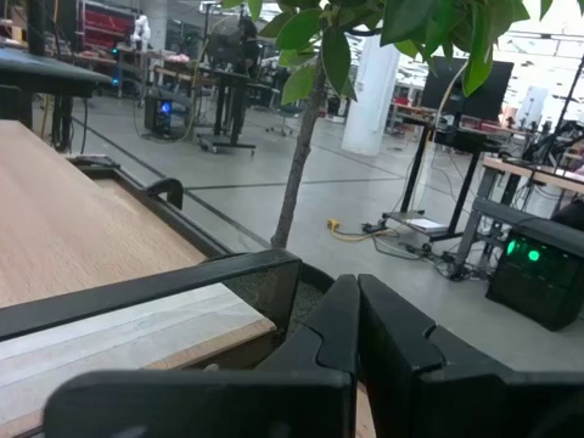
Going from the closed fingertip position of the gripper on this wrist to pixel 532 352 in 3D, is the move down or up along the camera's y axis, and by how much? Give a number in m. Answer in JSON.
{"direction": "down", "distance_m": 0.686}

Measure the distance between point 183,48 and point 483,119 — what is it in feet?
11.954

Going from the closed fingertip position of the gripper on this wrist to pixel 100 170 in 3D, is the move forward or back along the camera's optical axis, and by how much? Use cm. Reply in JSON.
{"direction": "forward", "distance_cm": 65.1}

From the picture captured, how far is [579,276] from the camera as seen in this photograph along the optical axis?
2166 millimetres

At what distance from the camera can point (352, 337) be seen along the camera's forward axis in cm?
6.9

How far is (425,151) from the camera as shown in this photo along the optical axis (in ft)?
11.110

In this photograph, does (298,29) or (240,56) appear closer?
(298,29)

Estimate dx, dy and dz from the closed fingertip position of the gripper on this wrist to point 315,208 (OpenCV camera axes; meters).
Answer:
(0.204, -0.113, 3.496)

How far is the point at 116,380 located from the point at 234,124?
5052 millimetres

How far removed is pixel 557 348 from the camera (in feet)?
6.747

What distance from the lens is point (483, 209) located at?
8.811 ft

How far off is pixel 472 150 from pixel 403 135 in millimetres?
3815

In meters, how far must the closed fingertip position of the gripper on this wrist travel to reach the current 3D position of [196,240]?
0.484

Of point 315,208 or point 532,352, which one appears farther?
point 315,208

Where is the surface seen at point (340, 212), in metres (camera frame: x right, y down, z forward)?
(0.451, -0.061, 3.651)

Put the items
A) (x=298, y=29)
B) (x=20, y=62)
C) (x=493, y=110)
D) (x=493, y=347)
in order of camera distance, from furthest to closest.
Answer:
1. (x=493, y=110)
2. (x=493, y=347)
3. (x=20, y=62)
4. (x=298, y=29)

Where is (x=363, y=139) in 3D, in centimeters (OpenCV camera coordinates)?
(105.1, -116.7, 575.4)

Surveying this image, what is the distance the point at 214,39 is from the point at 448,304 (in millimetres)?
3905

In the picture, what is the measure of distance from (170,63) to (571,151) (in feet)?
14.166

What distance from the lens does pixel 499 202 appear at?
9.217 feet

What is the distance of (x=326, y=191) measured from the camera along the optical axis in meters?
4.224

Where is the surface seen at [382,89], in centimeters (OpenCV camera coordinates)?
(128.5, -182.6, 550.9)

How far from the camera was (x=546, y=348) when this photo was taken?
6.687 feet

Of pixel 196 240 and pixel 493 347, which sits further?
pixel 493 347

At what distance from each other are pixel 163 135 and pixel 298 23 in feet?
16.484

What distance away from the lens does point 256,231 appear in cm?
283.1

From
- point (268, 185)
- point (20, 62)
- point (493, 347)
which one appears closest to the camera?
point (20, 62)
